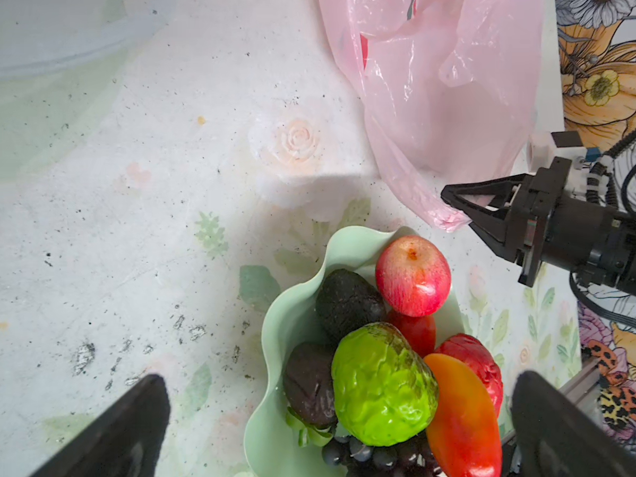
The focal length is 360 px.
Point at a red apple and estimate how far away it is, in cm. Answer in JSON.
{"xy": [414, 273], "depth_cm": 27.9}
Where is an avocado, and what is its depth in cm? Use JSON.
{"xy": [350, 304], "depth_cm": 29.0}
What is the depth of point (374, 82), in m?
0.388
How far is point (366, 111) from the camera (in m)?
0.374
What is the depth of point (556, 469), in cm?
7.3
